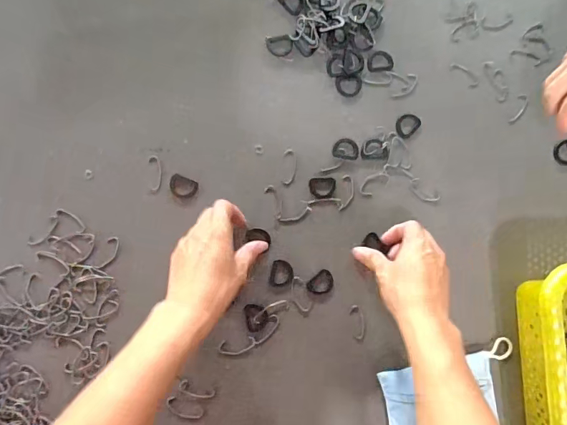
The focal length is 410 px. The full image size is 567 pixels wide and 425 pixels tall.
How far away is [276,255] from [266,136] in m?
0.13

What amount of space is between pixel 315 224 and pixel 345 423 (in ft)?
0.69

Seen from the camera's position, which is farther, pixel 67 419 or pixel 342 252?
pixel 342 252

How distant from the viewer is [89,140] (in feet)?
1.46

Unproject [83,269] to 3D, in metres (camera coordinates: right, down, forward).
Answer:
(-0.207, 0.059, 0.430)

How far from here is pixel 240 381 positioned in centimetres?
43.0

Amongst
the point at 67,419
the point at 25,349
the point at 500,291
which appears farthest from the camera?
the point at 500,291

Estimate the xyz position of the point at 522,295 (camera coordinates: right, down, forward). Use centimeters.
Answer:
(26.5, 9.3, 46.1)

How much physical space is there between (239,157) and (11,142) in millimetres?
240

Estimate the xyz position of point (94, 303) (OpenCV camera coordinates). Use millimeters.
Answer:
(-195, 93, 427)

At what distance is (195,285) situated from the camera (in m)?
0.35

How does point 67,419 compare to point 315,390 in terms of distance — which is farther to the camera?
point 315,390

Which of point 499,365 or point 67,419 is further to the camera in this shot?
point 499,365

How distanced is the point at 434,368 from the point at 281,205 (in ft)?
0.71

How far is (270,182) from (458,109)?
0.23 m

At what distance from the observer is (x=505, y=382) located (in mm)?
458

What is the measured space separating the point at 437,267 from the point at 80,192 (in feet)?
1.21

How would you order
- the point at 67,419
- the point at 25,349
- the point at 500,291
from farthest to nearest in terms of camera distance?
the point at 500,291 > the point at 25,349 > the point at 67,419

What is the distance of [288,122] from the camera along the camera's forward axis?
1.503 ft

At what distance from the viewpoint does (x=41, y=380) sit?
418 mm

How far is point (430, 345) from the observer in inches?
12.97

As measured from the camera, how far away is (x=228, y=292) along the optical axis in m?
0.36

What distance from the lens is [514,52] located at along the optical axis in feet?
1.60
